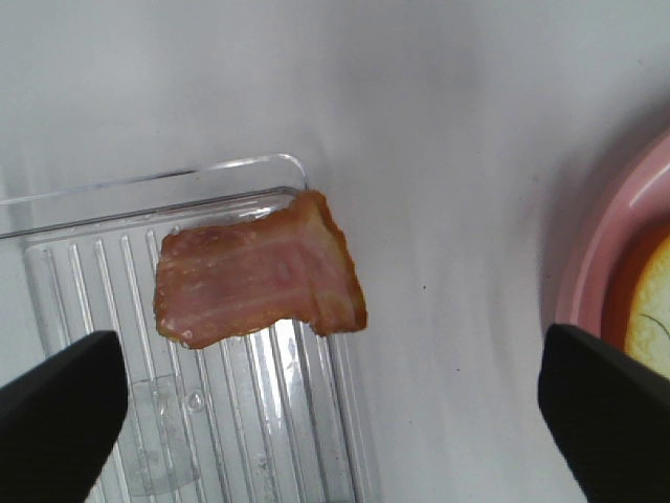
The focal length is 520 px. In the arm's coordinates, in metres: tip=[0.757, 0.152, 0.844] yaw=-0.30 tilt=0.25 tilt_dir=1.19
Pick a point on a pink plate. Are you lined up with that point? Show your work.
Pink plate: pixel (635, 199)
Where the gripper would land: (328, 323)
Gap right in the image ≈ 0.131 m
Gap up in the image ≈ 0.034 m
Image right, in the arm's axes = (cos(yaw), sin(yaw)) = (cos(-0.30), sin(-0.30)) = (0.955, -0.296)
Image up, in the arm's axes = (-sin(yaw), cos(yaw)) = (0.296, 0.955)
Move = gap right × image right + gap up × image up = 0.131 × (0.955, -0.296) + 0.034 × (0.296, 0.955) = (0.135, -0.006) m
New position = tip + move = (0.757, 0.152) + (0.135, -0.006) = (0.892, 0.146) m
Distance to move = √(0.135² + (-0.006)²) = 0.135 m
Lined up (within 0.02 m)? 0.135 ≥ 0.02, so no
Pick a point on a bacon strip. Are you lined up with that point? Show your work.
Bacon strip: pixel (231, 280)
Where the gripper would land: (328, 323)
Gap right in the image ≈ -0.038 m
Gap up in the image ≈ -0.002 m
Image right, in the arm's axes = (cos(yaw), sin(yaw)) = (cos(-0.30), sin(-0.30)) = (0.955, -0.296)
Image up, in the arm's axes = (-sin(yaw), cos(yaw)) = (0.296, 0.955)
Move = gap right × image right + gap up × image up = -0.038 × (0.955, -0.296) + (-0.002) × (0.296, 0.955) = (-0.037, 0.009) m
New position = tip + move = (0.757, 0.152) + (-0.037, 0.009) = (0.720, 0.161) m
Distance to move = √((-0.037)² + 0.009²) = 0.038 m
Lined up (within 0.02 m)? 0.038 ≥ 0.02, so no
